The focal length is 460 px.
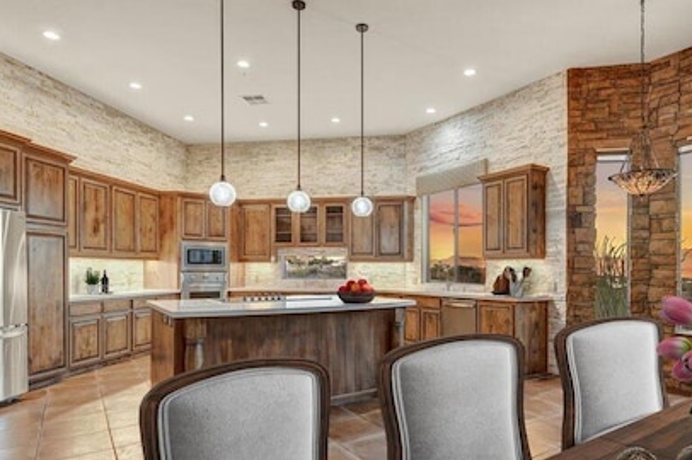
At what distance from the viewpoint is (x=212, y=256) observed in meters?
7.41

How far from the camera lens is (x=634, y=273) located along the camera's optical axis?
15.3ft

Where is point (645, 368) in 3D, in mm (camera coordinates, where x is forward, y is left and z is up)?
(1750, -1216, -565)

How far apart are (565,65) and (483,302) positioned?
2768 millimetres

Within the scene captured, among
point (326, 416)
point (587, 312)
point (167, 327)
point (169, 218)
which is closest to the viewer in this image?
point (326, 416)

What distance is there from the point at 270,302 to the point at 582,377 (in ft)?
10.5

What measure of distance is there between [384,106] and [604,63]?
273 cm

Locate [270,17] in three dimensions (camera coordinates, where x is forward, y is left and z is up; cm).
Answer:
(429, 64, 184)

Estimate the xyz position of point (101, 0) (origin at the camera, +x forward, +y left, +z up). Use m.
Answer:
(4.12, 1.97, 1.85)

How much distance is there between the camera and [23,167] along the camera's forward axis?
187 inches

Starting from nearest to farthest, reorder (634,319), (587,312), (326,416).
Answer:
1. (326,416)
2. (634,319)
3. (587,312)

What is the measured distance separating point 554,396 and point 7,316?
509cm

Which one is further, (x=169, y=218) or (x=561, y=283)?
(x=169, y=218)

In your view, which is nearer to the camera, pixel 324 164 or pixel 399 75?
pixel 399 75

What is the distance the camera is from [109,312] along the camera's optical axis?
5885mm

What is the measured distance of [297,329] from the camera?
3.93 m

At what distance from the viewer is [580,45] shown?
4506mm

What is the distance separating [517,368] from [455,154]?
559cm

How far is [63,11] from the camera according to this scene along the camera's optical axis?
4.31 metres

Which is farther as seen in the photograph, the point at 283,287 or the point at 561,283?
the point at 283,287

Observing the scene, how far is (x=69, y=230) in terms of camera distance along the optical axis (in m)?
5.57

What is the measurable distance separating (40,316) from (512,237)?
514 cm

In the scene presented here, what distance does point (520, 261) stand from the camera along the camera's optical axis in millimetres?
5577
